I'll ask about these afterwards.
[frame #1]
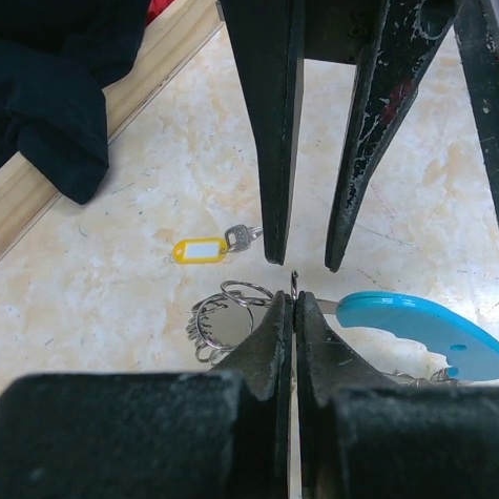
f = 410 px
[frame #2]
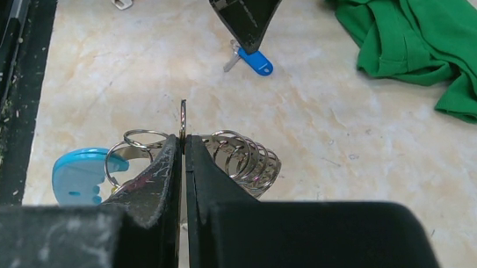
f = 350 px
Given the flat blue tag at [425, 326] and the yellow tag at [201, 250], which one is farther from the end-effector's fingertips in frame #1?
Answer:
the yellow tag
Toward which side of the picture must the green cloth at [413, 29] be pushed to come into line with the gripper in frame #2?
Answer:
left
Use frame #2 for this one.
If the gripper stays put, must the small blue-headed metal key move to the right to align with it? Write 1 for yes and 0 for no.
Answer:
0
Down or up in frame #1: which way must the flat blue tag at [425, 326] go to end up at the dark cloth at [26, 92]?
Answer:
up
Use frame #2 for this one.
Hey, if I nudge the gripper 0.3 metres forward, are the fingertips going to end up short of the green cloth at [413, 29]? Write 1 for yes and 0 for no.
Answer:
0
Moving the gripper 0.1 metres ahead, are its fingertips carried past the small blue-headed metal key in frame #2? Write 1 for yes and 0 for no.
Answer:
0
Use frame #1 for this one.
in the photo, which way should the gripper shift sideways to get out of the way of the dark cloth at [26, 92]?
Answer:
right
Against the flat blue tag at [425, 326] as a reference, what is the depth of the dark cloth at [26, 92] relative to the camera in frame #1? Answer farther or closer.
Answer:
farther
